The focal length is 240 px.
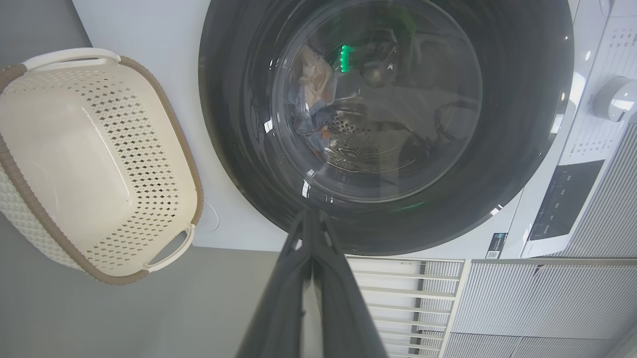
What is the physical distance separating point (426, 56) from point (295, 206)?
0.287 metres

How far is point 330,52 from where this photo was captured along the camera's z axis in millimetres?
334

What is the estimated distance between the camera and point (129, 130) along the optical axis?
408 mm

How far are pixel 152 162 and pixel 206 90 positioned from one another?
201mm

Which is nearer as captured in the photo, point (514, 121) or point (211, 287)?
point (514, 121)

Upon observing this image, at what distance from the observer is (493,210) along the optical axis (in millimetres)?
333

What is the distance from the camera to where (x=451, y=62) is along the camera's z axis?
30.4 centimetres

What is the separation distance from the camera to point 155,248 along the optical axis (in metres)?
0.373

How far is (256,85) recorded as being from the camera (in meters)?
0.331

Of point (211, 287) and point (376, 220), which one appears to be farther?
point (211, 287)

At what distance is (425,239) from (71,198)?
0.553 m

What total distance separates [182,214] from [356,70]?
383 mm

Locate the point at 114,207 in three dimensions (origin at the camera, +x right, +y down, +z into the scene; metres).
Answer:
(-0.365, 0.062, 0.424)

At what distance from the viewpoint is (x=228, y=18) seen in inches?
11.25

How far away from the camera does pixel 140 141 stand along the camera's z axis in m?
0.417

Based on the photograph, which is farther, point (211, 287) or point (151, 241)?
point (211, 287)

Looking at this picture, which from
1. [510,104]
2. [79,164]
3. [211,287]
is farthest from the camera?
[211,287]

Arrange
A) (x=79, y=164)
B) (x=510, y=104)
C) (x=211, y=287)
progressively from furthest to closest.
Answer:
1. (x=211, y=287)
2. (x=79, y=164)
3. (x=510, y=104)

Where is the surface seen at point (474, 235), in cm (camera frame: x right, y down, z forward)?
(26.4, 10.7, 40.8)

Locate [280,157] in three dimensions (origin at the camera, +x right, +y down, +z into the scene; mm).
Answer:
(-59, -24, 384)

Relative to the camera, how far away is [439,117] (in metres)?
0.336

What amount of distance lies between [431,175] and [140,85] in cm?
46.2

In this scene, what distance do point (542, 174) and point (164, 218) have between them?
60.9 cm
